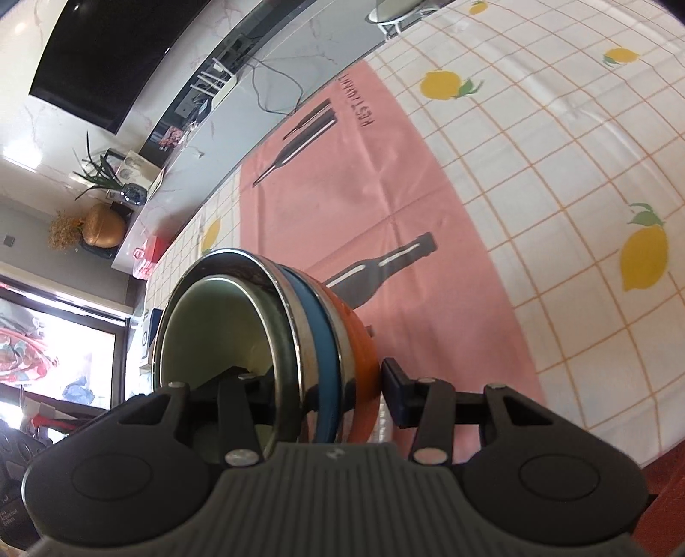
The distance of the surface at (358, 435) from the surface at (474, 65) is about 0.369 meters.
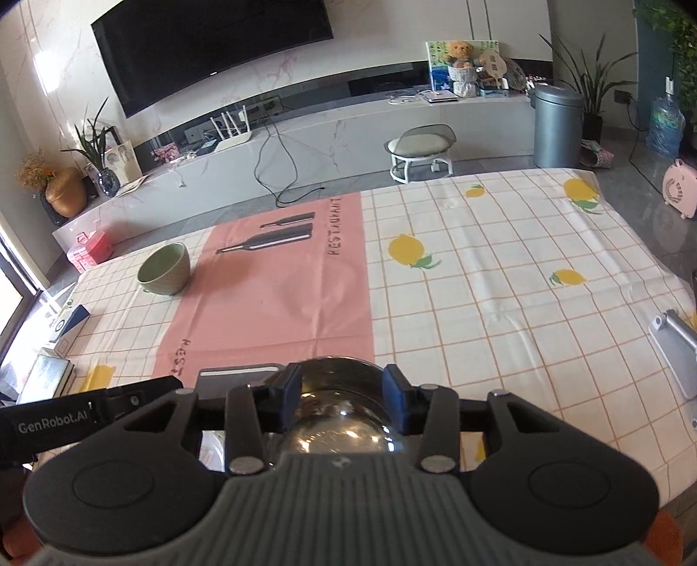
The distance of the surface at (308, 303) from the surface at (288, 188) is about 1.286 meters.
